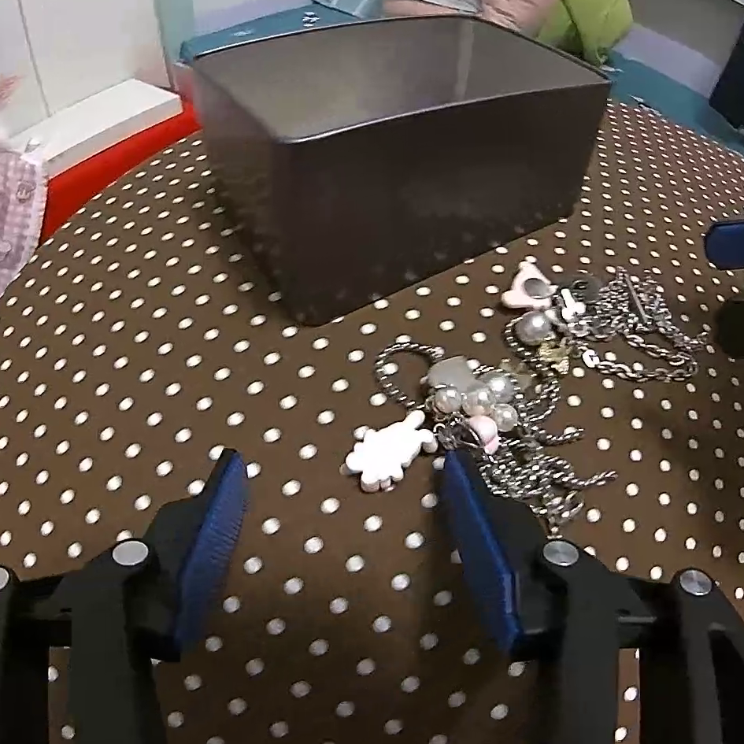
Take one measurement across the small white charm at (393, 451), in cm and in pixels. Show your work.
Actual size ≈ 1.3 cm
Edges: (375, 430), (407, 467)
Size in the image = √((407 - 375)² + (467 - 430)²) = 49 px
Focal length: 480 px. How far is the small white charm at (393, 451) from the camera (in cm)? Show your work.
Depth = focal length × actual size / size in the image = 480 × 1.3 / 49 = 12.7 cm
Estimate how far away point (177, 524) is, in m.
0.08
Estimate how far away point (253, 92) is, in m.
0.18
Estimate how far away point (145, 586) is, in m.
0.07
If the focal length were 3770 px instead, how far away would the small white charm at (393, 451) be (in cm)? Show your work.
Depth = focal length × actual size / size in the image = 3770 × 1.3 / 49 = 100.0 cm
